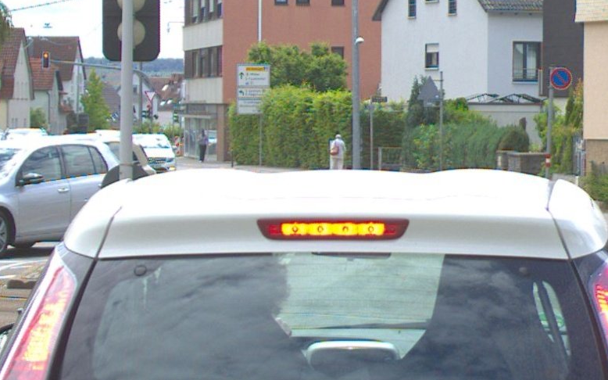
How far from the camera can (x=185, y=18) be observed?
30162 mm

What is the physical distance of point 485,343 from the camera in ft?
16.5

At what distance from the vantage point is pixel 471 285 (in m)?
5.21

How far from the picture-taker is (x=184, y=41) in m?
30.2

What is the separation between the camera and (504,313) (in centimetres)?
509

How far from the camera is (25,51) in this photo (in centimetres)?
7353
